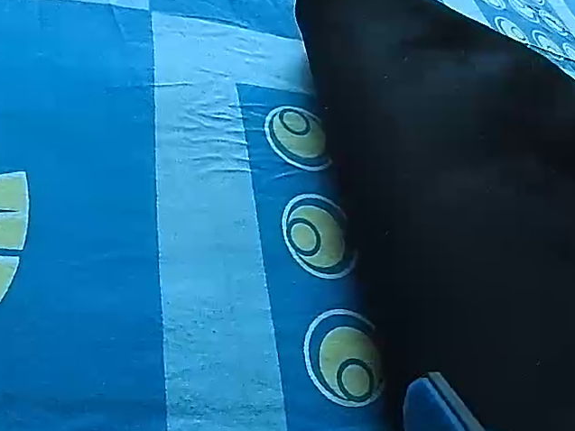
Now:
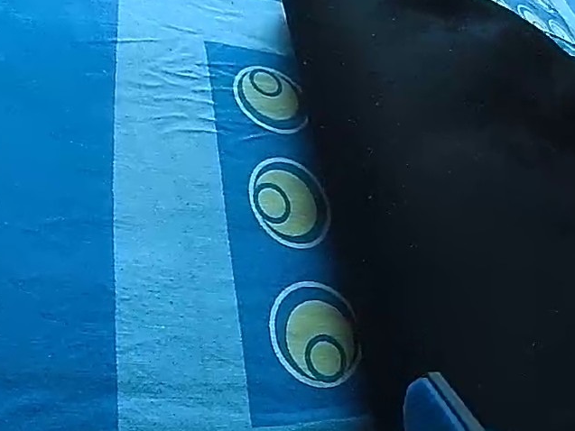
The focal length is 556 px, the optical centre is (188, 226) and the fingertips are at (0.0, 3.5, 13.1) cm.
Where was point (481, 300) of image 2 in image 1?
[497, 323]
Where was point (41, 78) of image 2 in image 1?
[85, 123]
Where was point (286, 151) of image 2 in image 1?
[315, 188]
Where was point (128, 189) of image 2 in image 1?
[170, 228]
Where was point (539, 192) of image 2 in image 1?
[551, 218]
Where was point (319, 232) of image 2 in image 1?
[347, 263]
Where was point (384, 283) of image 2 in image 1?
[407, 309]
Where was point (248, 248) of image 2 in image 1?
[283, 280]
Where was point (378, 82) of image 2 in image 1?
[394, 120]
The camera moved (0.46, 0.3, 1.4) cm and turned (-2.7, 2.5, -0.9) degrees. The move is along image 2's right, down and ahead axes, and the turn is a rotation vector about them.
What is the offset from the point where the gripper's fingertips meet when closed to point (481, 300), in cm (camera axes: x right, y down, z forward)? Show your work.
In image 1: (497, 323)
Lens distortion: too large to triangulate
Depth by eye ≈ 16.7 cm
Right of the camera ≈ 9.8 cm
Down from the camera ≈ 2.5 cm
From the fingertips = (right, down, depth) − fingertips = (9.8, 2.5, 16.7) − (0.0, 3.5, 13.1) = (9.8, -1.0, 3.6) cm
If I closed now, would that point be between the fingertips? no
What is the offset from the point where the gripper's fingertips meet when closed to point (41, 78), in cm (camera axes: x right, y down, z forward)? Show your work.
In image 1: (85, 123)
Lens distortion: too large to triangulate
Depth by eye ≈ 18.3 cm
Right of the camera ≈ -5.1 cm
Down from the camera ≈ -5.1 cm
From the fingertips = (right, down, depth) − fingertips = (-5.1, -5.1, 18.3) − (0.0, 3.5, 13.1) = (-5.1, -8.6, 5.2) cm
If I closed now, would that point be between the fingertips? no
